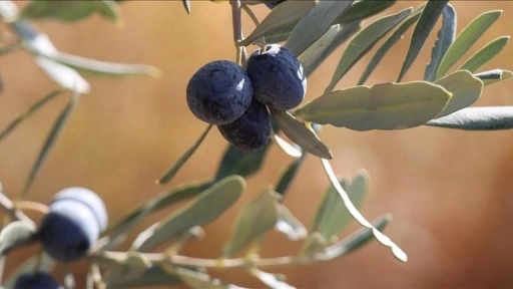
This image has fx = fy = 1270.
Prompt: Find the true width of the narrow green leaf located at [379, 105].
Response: 12 millimeters

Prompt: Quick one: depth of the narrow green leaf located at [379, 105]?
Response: 374 millimeters

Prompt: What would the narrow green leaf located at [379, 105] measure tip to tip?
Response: 46 millimeters

